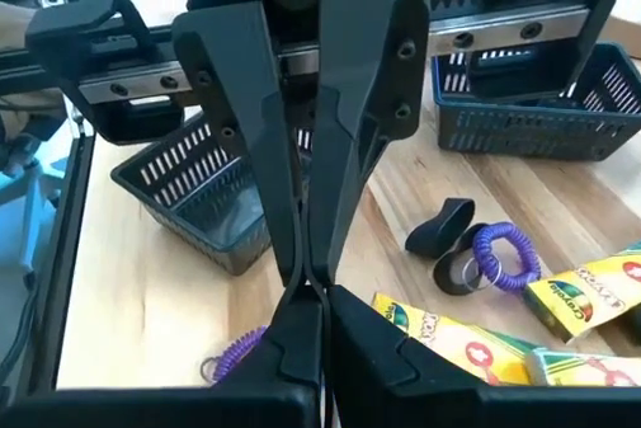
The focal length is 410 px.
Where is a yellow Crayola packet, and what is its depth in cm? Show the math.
Pixel: (579, 299)
Opposite edges: (595, 261), (620, 314)
Span in the image = sqrt((620 - 595)^2 + (314 - 261)^2) = 59 px
Physical span: about 3.4 cm
Depth = focal length * physical span / span in the image = 410 * 3.4 / 59 = 23.6 cm
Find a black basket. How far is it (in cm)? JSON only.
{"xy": [576, 126], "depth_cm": 30.1}
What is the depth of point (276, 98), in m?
0.12
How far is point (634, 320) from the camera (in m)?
0.23
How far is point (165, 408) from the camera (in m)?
0.04
